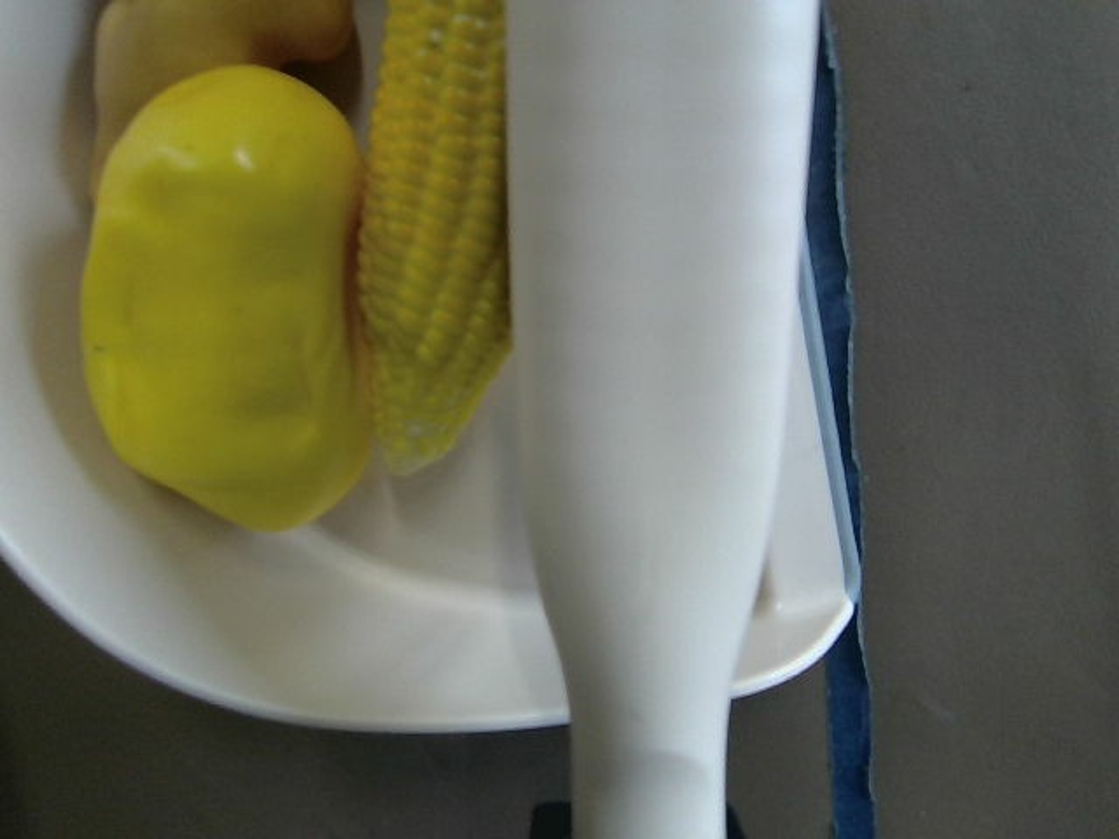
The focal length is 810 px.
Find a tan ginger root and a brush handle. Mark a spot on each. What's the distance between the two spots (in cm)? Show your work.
Tan ginger root: pixel (152, 42), depth ≈ 16.2 cm
Brush handle: pixel (661, 112), depth ≈ 8.8 cm
Offset across the image ≈ 10.2 cm
Depth offset = 16.2 - 8.8 = 7.4 cm
Straight-line distance = √(offset across the image² + depth offset²) = √(10.2² + 7.4²) = 12.6 cm
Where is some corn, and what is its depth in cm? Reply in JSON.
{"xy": [432, 261], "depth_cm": 14.1}
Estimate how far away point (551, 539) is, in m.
0.10
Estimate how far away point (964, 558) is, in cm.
18.4
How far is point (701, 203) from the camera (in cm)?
9.0
